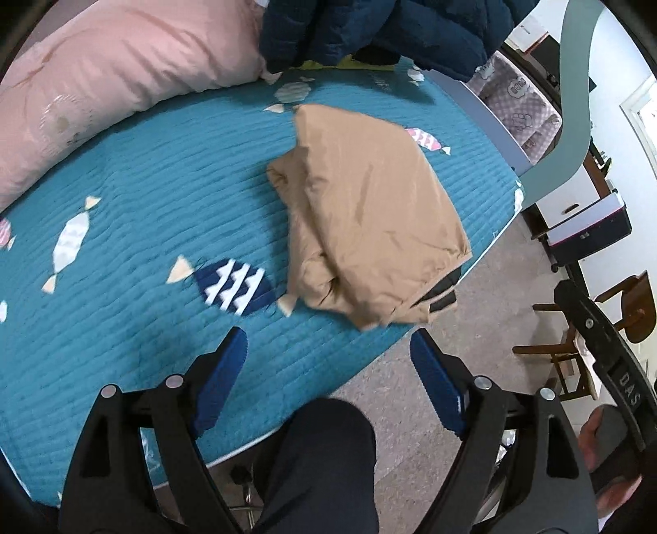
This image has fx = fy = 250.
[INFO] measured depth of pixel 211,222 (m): 0.33
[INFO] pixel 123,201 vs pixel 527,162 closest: pixel 123,201
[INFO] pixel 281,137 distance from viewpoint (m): 0.41
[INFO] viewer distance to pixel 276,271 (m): 0.34
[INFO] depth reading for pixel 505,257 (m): 1.23
